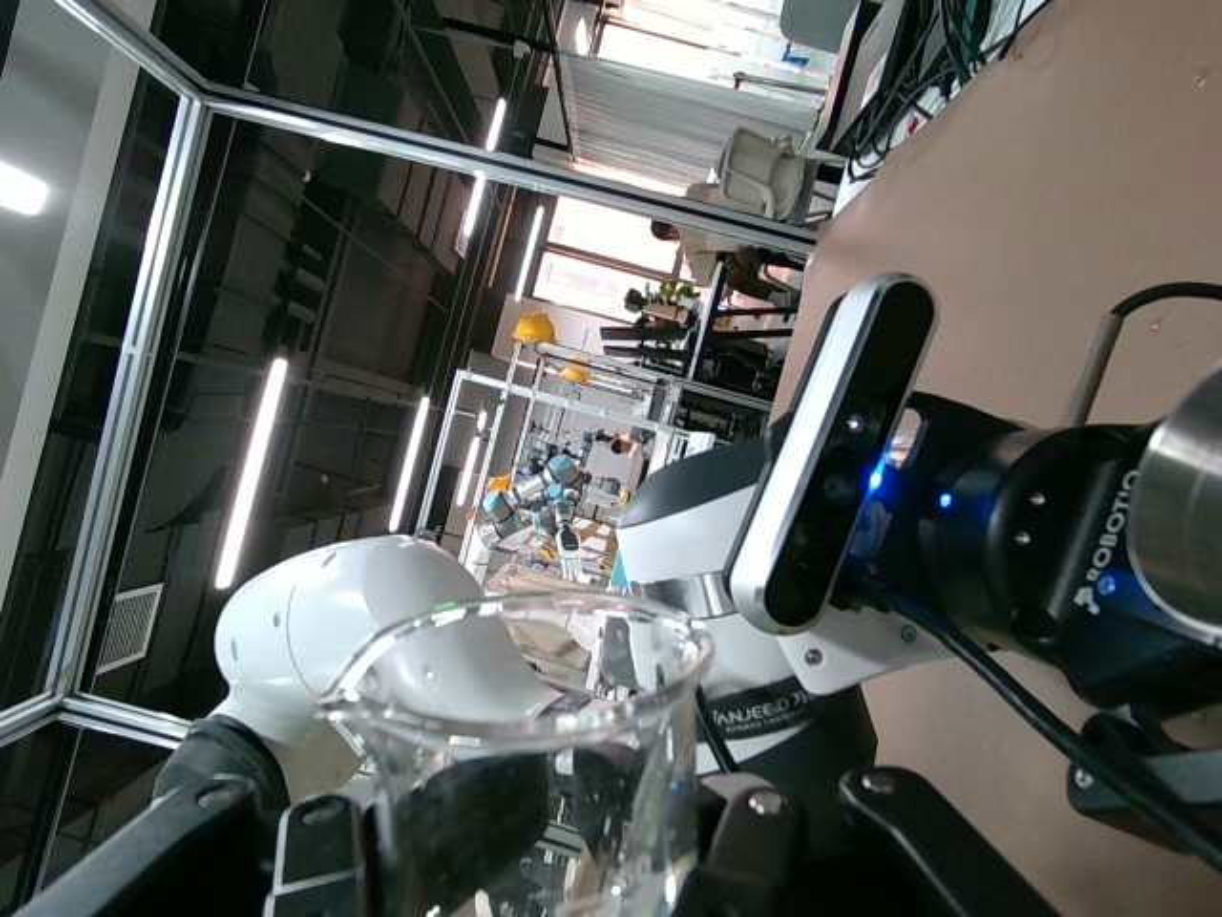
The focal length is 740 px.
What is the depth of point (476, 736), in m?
0.10
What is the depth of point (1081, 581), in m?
0.17
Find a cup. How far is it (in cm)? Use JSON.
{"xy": [524, 725], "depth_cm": 10.1}
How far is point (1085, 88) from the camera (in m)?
0.51
